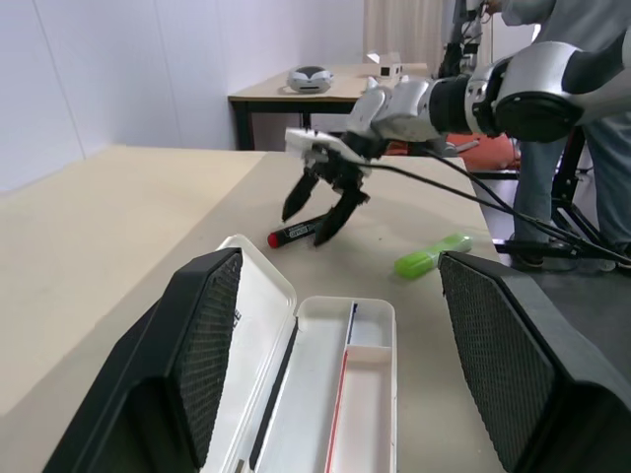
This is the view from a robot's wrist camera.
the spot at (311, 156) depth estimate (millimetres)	430
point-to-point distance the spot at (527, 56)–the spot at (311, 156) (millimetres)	221
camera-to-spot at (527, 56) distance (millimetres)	317
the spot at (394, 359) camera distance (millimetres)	296
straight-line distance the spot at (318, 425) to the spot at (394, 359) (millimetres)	77
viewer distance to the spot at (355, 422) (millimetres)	258
